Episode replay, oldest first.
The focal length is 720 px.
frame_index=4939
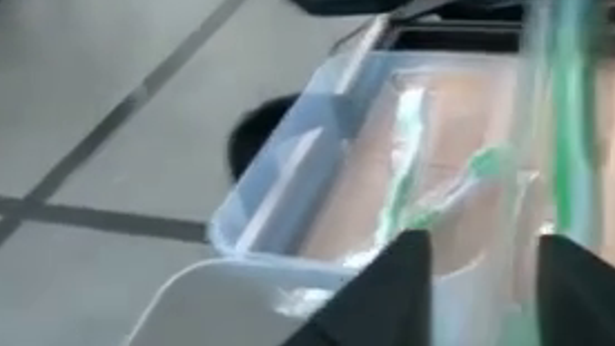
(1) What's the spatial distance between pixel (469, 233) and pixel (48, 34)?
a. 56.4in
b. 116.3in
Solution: b
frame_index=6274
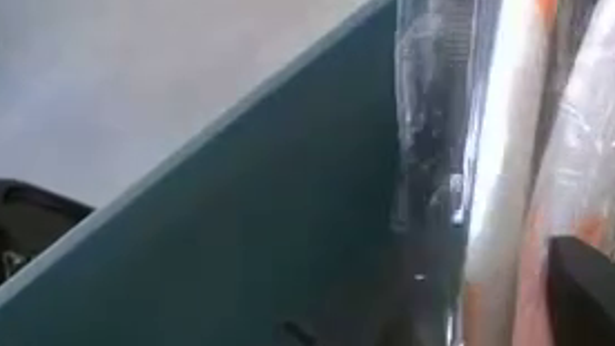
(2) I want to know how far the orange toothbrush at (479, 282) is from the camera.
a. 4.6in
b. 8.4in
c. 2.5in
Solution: a
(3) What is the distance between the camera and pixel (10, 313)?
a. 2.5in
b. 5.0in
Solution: b
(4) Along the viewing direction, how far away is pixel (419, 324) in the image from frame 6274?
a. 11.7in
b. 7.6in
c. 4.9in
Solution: c
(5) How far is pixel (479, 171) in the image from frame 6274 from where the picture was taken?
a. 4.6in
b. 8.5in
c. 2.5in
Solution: a
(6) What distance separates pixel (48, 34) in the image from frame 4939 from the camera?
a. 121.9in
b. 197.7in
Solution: a
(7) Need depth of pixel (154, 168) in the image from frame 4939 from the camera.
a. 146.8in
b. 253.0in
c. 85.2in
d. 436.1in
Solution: c
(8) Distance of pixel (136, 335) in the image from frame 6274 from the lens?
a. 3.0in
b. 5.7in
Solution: b
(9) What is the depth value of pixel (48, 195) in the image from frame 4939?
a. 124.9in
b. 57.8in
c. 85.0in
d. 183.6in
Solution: c
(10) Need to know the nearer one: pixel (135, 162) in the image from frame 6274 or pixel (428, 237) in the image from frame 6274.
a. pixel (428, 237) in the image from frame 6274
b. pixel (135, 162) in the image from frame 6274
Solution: a
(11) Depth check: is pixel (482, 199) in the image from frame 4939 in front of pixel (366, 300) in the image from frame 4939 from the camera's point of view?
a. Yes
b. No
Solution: b
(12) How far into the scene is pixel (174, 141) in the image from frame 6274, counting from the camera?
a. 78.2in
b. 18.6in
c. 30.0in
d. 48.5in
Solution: d
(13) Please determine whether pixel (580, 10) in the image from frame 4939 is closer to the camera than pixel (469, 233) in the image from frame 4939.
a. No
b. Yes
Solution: b
